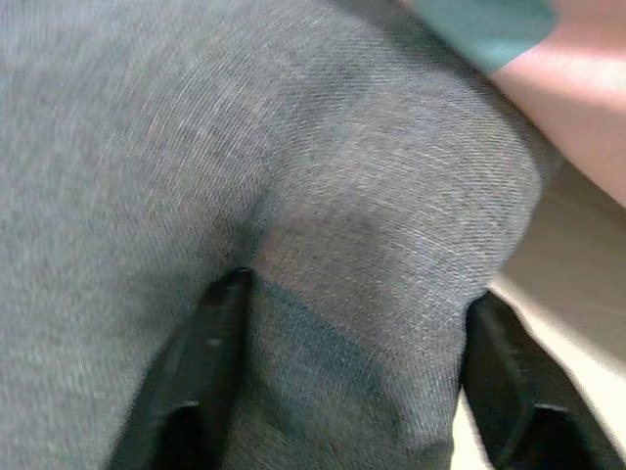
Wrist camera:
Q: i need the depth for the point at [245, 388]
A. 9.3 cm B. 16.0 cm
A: A
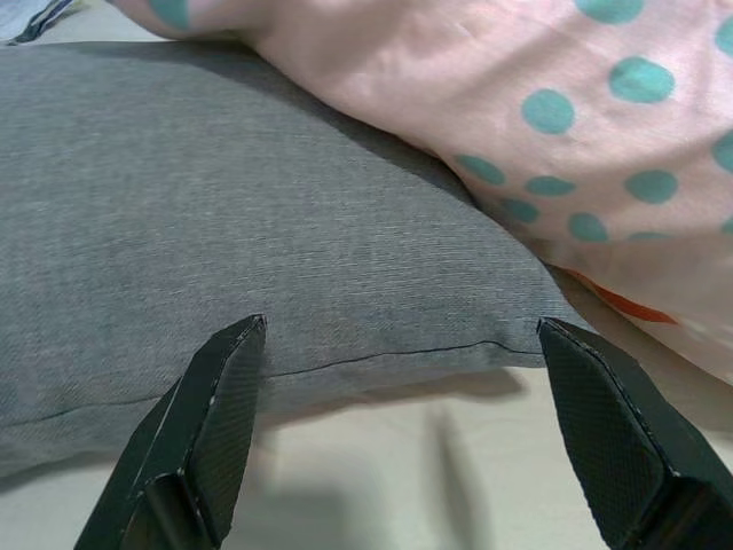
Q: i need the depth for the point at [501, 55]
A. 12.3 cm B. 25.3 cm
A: A
